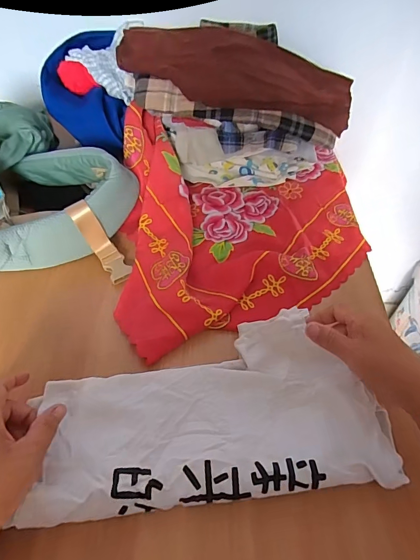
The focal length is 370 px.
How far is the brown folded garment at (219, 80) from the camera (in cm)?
60.4
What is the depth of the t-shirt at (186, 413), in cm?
36.0
